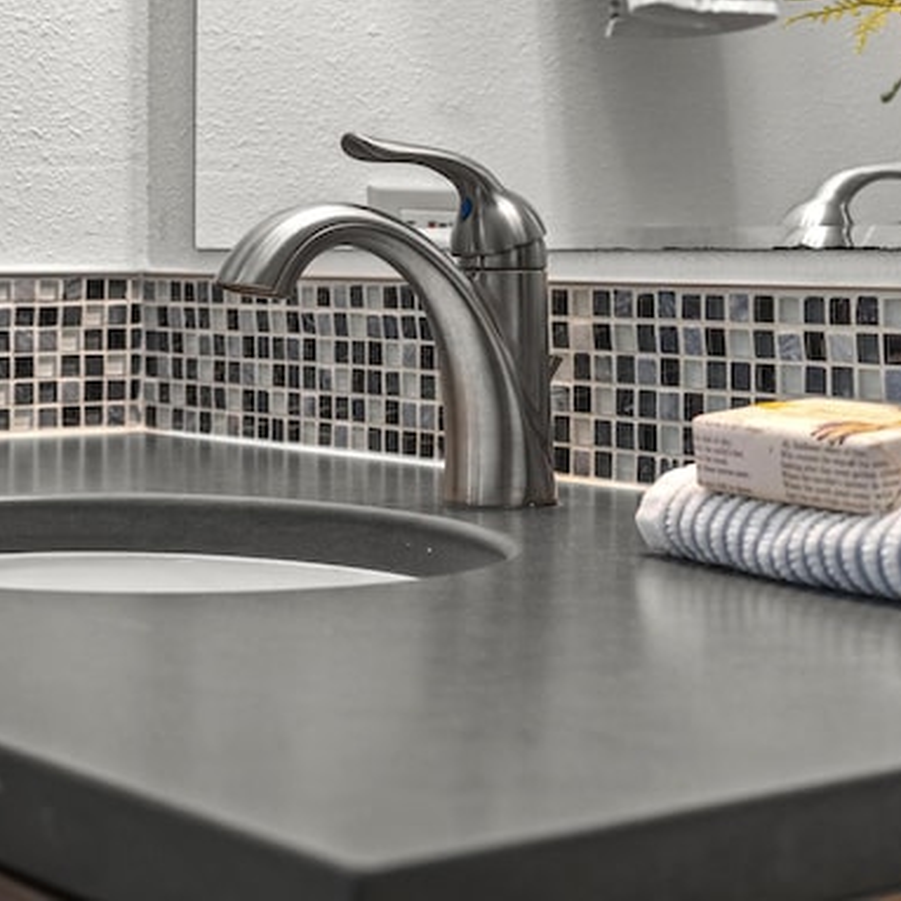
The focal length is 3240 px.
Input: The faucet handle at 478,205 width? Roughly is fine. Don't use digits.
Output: four centimetres
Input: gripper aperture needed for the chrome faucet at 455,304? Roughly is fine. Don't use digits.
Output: six centimetres
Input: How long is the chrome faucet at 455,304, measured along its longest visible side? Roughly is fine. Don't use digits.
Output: eighteen centimetres
